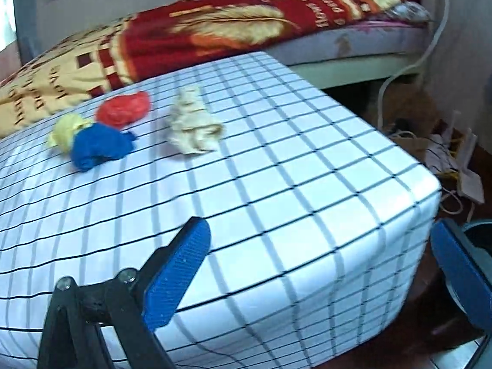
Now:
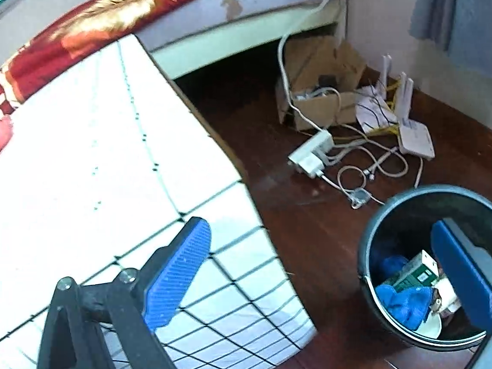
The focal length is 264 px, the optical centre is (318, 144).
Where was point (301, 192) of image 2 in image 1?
hidden
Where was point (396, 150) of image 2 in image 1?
[454, 193]
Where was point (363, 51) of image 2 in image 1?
[437, 103]
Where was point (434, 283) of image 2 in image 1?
hidden
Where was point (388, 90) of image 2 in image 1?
[453, 141]
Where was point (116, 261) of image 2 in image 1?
[376, 224]
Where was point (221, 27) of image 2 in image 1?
[330, 62]
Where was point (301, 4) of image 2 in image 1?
[394, 53]
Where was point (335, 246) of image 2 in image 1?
hidden
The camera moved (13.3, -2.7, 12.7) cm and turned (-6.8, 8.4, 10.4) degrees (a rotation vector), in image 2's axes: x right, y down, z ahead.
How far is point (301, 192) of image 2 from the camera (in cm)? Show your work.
In image 1: hidden, so can't triangulate
Depth by eye ≈ 66.6 cm
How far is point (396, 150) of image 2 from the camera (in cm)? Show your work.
In image 1: (454, 193)
Lens distortion: too large to triangulate
Depth by eye ≈ 75.7 cm
